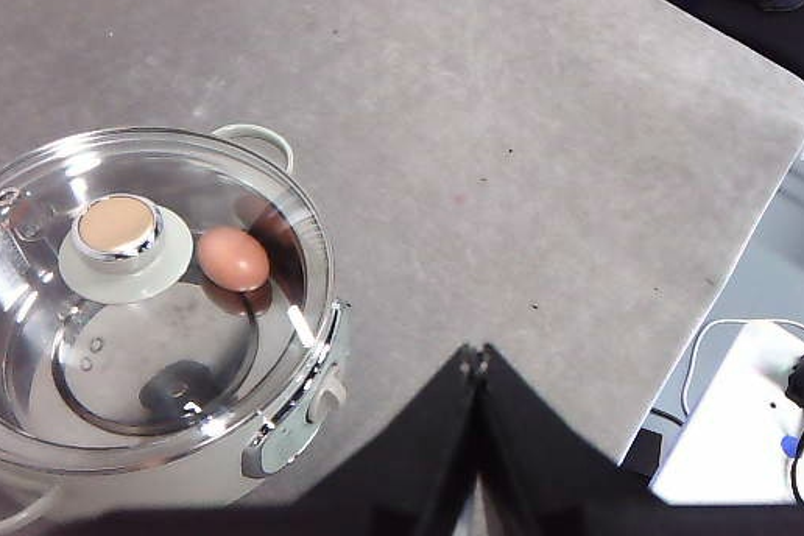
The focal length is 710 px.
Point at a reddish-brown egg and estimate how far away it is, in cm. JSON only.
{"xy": [232, 256], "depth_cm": 51.0}
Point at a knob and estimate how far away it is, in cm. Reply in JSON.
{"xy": [116, 229], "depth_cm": 38.8}
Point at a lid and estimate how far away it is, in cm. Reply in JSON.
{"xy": [59, 349], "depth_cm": 49.6}
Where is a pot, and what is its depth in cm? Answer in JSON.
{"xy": [285, 435], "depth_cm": 43.7}
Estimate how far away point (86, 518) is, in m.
0.419
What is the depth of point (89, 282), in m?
0.393
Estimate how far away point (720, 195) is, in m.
0.749
